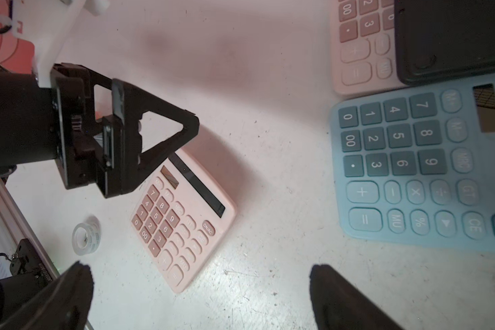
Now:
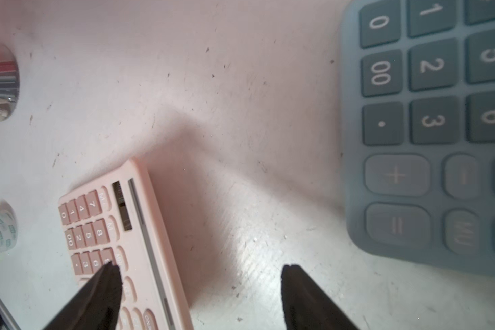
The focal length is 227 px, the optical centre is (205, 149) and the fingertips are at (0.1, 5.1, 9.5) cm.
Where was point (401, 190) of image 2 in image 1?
[365, 200]
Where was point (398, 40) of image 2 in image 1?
[357, 125]
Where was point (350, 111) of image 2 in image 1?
[337, 159]
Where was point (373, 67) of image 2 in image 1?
[347, 137]
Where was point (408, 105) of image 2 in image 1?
[365, 156]
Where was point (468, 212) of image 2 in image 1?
[398, 210]
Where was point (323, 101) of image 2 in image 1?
[323, 153]
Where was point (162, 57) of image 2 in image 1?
[226, 125]
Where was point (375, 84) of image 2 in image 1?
[348, 145]
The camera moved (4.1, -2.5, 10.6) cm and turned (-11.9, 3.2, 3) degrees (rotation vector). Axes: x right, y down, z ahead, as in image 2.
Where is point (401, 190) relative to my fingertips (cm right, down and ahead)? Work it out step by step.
Match in image 1: (365, 200)
Lens distortion: small
Corrected for the turn = (365, 200) rotated by (11.9, -3.2, -3) degrees = (345, 143)
Disparity in x = 345 - 401 = -56 px
Pixels from centre = 345 - 205 = 140 px
Depth = (focal length * move right - pixels from centre * move ahead) / disparity = (227 * 4.1 - 140 * 10.6) / (-56) = (930.7 - 1484) / (-56) = -553.3 / (-56) = 9.9 cm
Right of the camera = (x - centre x) * depth / focal length = (401 - 205) * 9.9 / 227 = 8.5 cm
Down from the camera = (y - centre y) * depth / focal length = (190 - 149) * 9.9 / 227 = 1.8 cm
From the fingertips = (right, down, depth) - fingertips = (8.5, 1.8, 9.9) - (0.1, 5.1, 9.5) = (8.4, -3.3, 0.4) cm
Between the fingers? no
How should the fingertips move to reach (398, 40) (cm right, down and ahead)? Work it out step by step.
Match in image 1: (357, 125)
Lens distortion: small
Corrected for the turn = (357, 125) rotated by (11.9, -3.2, -3) degrees = (343, 69)
Disparity in x = 343 - 398 = -55 px
Pixels from centre = 343 - 205 = 138 px
Depth = (focal length * move right - pixels from centre * move ahead) / disparity = (227 * 4.1 - 138 * 10.6) / (-55) = (930.7 - 1462.8) / (-55) = -532.1 / (-55) = 9.7 cm
Right of the camera ≈ 8.3 cm
Down from the camera ≈ -4.3 cm
From the fingertips = (right, down, depth) - fingertips = (8.3, -4.3, 9.7) - (0.1, 5.1, 9.5) = (8.2, -9.4, 0.2) cm
Between the fingers? no
